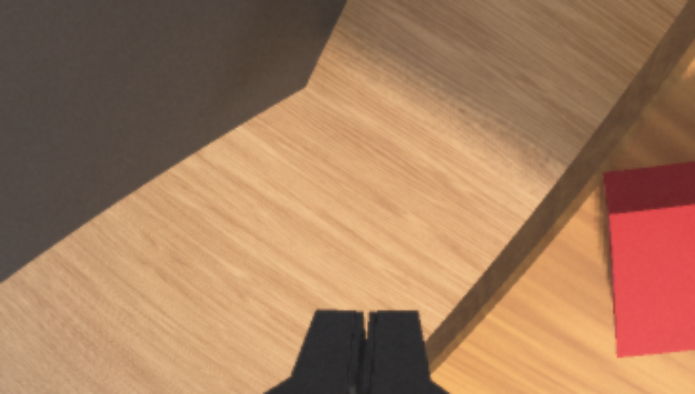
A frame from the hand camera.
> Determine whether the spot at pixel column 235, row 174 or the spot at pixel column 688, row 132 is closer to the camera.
the spot at pixel column 688, row 132
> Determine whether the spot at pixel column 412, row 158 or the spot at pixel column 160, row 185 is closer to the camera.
the spot at pixel column 412, row 158
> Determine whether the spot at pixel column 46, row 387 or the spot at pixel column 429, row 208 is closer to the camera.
the spot at pixel column 429, row 208
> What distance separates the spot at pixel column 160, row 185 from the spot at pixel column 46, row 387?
approx. 1705 mm
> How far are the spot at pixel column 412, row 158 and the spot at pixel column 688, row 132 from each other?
approx. 870 mm
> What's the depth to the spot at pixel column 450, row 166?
approx. 947 mm
